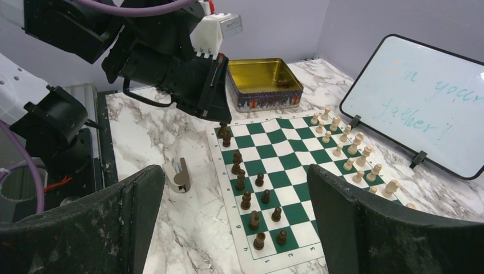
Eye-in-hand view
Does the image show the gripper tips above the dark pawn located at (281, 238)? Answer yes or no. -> Yes.
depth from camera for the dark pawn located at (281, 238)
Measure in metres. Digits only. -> 0.370
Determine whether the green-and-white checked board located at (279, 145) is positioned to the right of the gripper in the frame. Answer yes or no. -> Yes.
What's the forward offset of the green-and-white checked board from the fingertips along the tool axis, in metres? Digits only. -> 0.252
